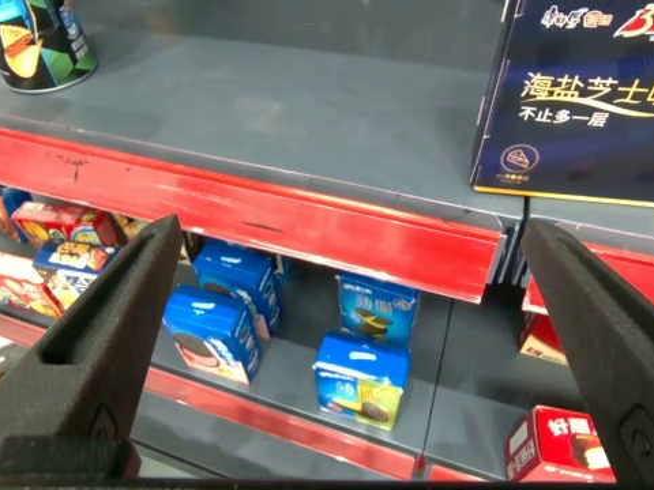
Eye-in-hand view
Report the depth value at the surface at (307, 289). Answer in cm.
65.9 cm
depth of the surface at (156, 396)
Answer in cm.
64.2 cm
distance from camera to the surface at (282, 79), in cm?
31.6 cm
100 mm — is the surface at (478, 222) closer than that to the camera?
No
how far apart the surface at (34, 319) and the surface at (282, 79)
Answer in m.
0.581 m
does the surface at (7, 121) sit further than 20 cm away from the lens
Yes
